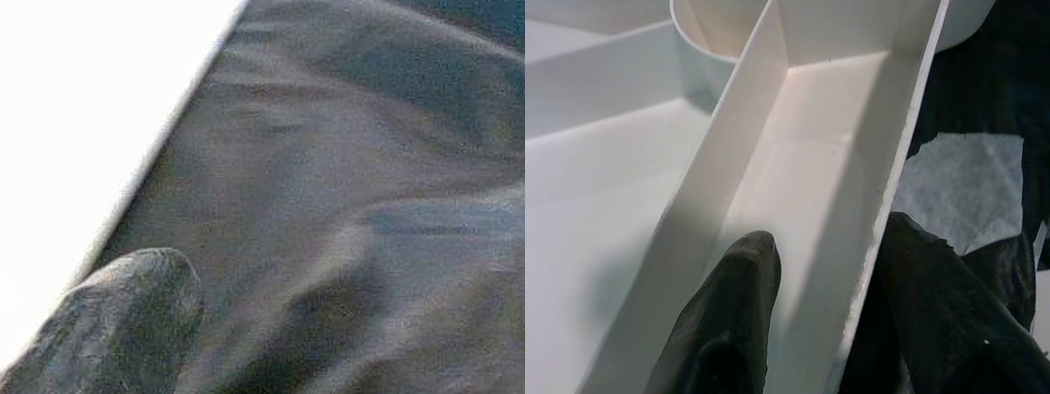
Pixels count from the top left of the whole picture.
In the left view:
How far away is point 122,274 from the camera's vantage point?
80 mm

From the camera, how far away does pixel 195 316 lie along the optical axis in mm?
95

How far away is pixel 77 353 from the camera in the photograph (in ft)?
0.212

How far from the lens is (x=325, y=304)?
0.395 ft

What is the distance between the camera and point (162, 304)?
8.3 centimetres

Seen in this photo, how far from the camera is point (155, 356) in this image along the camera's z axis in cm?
7.7
